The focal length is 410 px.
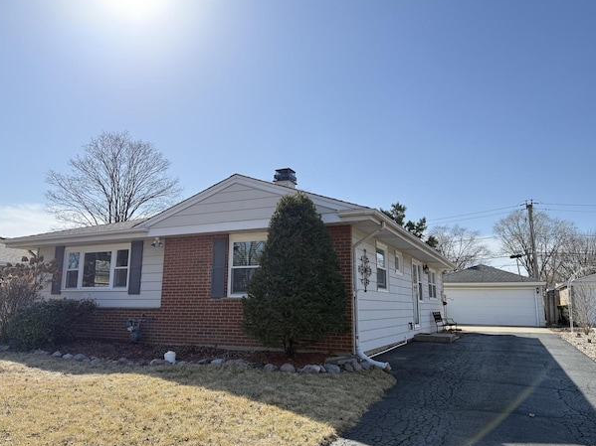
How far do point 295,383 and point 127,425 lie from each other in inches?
97.0

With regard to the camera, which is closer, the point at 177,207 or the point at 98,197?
the point at 177,207

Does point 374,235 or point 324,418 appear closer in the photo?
point 324,418

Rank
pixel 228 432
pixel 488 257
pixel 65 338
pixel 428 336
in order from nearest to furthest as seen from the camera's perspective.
1. pixel 228 432
2. pixel 65 338
3. pixel 428 336
4. pixel 488 257

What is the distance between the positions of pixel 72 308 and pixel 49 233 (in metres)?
3.39

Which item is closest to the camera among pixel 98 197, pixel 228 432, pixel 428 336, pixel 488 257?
pixel 228 432

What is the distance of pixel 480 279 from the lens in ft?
77.4

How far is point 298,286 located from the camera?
23.1 ft

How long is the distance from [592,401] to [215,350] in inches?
255

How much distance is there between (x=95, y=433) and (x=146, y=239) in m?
7.08

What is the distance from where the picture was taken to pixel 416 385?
6341mm

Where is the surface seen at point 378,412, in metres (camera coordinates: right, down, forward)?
(0.97, 2.29, 4.95)

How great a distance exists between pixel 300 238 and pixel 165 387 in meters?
3.22

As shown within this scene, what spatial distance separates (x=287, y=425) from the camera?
415cm

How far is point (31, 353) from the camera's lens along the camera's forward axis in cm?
844

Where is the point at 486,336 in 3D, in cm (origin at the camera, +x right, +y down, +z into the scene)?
(655, 396, 1439)

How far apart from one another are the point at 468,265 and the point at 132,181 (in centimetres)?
3332

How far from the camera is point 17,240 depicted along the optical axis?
11.9m

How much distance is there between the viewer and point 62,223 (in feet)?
89.1

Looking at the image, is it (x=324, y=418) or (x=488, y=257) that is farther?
(x=488, y=257)

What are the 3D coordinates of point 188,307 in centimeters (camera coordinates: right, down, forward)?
(-249, 193, 935)

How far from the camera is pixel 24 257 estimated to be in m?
11.1

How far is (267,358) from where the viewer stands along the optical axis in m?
7.56
